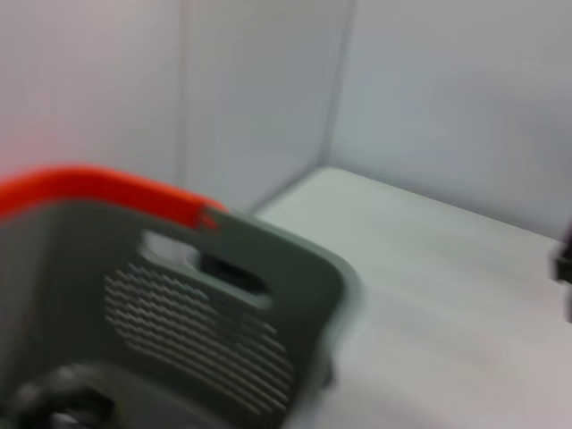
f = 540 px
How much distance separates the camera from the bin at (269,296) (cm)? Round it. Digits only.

39

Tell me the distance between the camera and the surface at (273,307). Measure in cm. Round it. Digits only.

37

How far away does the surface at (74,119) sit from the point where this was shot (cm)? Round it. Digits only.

41

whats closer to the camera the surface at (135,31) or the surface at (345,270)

surface at (345,270)

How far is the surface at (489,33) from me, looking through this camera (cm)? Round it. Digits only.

71

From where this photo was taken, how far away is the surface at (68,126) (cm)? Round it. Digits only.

41

